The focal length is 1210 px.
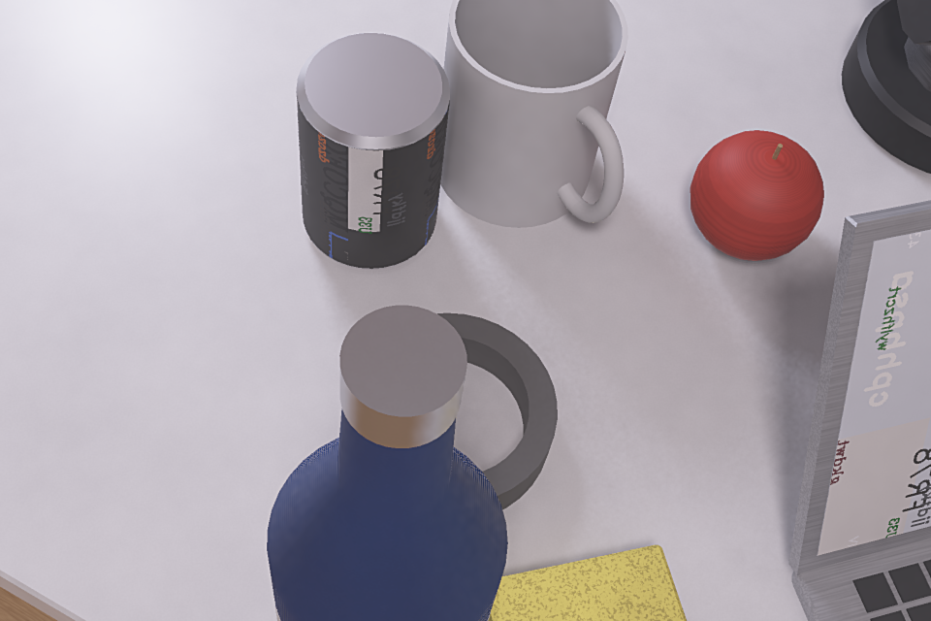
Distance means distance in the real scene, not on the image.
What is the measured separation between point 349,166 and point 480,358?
12.1 centimetres

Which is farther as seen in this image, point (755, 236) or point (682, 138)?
point (682, 138)

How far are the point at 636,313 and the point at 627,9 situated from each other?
9.04 inches

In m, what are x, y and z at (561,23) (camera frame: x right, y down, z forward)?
(0.052, -0.156, 0.658)

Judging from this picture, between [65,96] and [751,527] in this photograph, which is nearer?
[751,527]

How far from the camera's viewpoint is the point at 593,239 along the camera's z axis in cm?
67.8

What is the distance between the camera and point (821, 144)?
0.730m

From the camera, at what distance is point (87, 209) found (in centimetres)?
66.0

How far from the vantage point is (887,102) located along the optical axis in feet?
2.322

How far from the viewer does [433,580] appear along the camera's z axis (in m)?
0.347

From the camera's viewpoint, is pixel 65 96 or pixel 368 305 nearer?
pixel 368 305

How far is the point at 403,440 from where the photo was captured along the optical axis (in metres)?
0.286

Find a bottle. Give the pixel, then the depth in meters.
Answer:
[390,490], 0.312 meters

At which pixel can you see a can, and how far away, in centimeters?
[371, 147], 56.3 centimeters

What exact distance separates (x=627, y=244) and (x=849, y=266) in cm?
21.3

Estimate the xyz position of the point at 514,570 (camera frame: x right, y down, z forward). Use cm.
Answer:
(2.3, 12.3, 57.3)

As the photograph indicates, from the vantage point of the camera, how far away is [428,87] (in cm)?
58.1

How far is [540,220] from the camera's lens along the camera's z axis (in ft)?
2.218

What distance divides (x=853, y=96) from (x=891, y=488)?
27.9 cm
